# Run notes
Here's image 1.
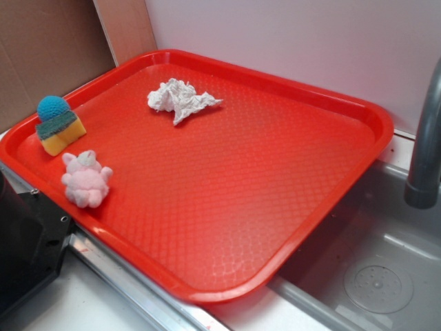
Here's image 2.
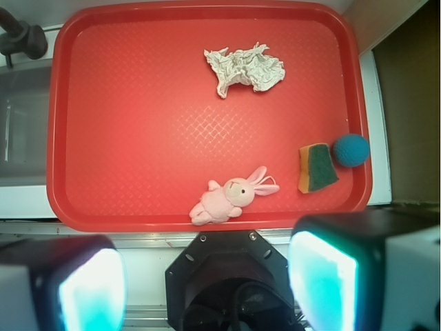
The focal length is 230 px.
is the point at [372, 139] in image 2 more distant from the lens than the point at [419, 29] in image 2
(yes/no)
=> yes
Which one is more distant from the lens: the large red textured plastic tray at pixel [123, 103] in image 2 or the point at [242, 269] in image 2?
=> the large red textured plastic tray at pixel [123, 103] in image 2
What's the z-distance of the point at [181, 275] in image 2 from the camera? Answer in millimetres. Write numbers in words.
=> two hundred sixty-five millimetres
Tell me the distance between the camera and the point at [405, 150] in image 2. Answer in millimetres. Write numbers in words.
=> two hundred seventy-two millimetres
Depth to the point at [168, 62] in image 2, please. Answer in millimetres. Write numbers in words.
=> two hundred ninety-nine millimetres
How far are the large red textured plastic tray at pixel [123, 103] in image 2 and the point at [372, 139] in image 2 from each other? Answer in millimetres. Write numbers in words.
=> three hundred thirty-nine millimetres
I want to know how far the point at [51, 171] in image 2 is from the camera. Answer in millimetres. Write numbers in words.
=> two hundred seventy-two millimetres
